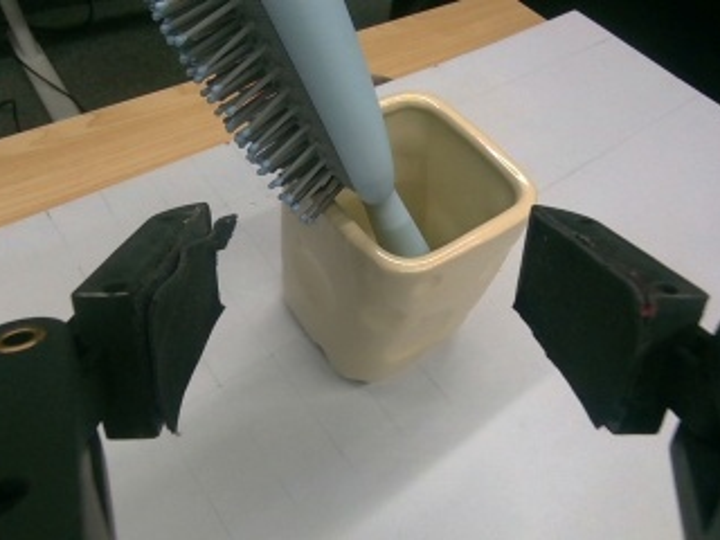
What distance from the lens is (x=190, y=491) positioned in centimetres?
21.1

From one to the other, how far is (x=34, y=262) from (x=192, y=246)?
0.732 ft

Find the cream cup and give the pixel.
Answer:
(408, 255)

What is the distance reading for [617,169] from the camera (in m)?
0.378

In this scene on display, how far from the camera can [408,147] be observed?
23.1cm

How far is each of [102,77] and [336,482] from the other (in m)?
1.506

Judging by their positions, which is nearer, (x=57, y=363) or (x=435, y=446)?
(x=57, y=363)

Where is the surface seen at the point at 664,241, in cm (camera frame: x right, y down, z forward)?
(21.0, -1.9, 34.1)

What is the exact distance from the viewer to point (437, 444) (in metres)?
0.240

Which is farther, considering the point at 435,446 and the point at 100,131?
the point at 100,131

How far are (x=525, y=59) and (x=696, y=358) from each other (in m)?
0.434

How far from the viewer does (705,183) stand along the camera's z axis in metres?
0.383

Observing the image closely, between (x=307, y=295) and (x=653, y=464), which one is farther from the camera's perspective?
(x=653, y=464)

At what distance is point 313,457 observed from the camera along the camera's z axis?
22.7cm

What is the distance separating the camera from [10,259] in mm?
260

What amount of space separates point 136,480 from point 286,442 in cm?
6.7

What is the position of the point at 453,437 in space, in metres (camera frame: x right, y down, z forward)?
(0.046, 0.083, 0.243)

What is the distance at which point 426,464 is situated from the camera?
23.3 cm
